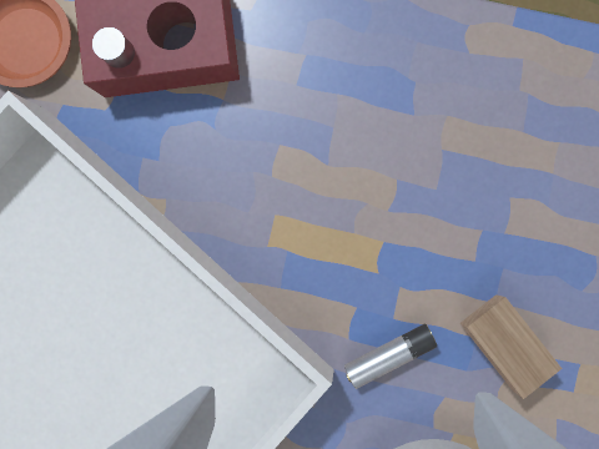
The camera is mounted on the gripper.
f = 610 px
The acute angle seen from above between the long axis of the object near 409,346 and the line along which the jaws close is 28 degrees.
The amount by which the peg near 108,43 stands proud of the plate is 0.5 inches.
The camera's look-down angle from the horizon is 84 degrees.
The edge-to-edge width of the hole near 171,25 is 1.0 inches.
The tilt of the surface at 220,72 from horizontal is 90 degrees.
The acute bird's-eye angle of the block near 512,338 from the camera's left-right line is 52 degrees.
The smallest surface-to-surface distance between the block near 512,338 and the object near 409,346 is 0.7 inches.
